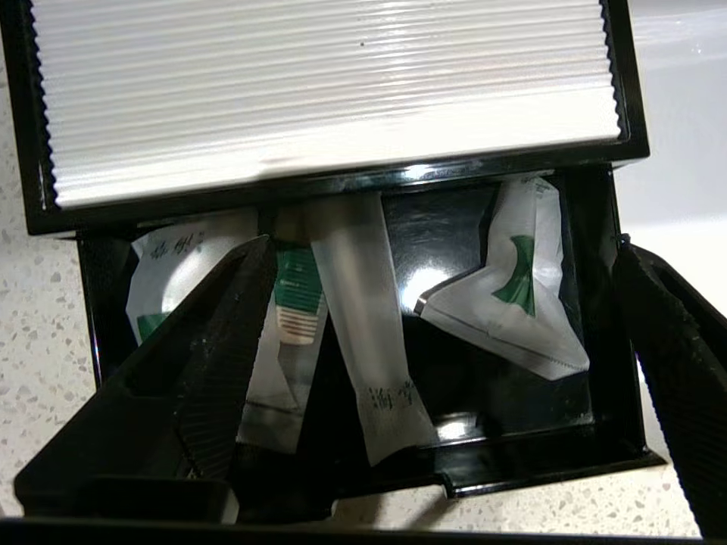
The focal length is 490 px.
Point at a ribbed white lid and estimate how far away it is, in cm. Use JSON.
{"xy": [329, 91], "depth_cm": 17.6}
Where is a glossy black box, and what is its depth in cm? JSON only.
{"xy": [606, 319], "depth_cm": 20.8}
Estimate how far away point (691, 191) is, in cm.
38.4
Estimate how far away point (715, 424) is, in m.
0.088
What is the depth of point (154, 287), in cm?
19.2
